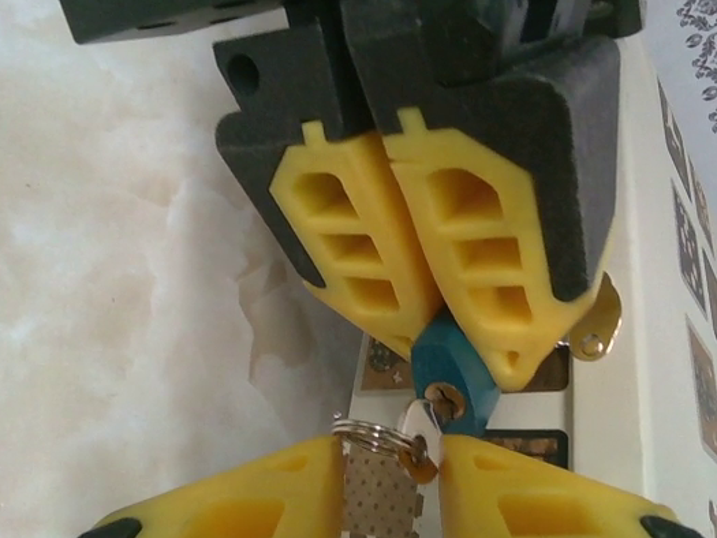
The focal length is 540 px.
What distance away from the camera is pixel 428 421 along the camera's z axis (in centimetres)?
10.0

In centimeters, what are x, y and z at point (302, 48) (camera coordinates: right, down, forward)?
(-0.7, -3.0, 7.2)

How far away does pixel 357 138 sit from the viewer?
0.257ft

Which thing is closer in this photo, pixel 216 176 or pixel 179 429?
pixel 179 429

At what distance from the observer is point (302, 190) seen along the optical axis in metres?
0.089

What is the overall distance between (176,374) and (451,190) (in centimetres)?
12.1

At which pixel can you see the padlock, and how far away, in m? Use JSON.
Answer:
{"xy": [447, 366], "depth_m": 0.097}

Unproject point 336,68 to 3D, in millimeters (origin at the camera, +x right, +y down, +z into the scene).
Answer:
(-3, -27, 73)

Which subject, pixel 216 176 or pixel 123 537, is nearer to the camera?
pixel 123 537

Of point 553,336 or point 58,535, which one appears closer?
point 553,336

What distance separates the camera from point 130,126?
0.180 meters

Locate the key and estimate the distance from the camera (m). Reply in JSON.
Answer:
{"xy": [424, 436], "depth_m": 0.100}

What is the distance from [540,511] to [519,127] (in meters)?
0.051

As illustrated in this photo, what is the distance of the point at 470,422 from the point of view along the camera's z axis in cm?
10.0

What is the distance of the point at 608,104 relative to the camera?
79 millimetres

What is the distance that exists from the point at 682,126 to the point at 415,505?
0.537 metres

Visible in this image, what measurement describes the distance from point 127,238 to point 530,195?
5.39 inches

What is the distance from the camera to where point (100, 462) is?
150 millimetres

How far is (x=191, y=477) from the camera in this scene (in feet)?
0.535
